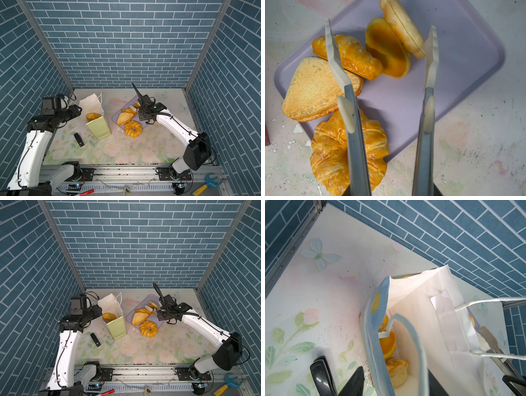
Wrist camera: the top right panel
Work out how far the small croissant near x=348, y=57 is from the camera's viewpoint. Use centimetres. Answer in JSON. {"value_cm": 20.3}
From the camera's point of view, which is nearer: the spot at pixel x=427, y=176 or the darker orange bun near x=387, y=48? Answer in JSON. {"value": "spot at pixel x=427, y=176"}
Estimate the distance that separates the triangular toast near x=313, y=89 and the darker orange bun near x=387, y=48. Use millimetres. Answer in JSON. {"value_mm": 135}
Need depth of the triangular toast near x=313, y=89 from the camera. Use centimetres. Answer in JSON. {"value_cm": 22.1}
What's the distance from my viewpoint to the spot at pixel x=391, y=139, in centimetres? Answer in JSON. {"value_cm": 25.5}
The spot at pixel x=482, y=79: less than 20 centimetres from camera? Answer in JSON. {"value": false}
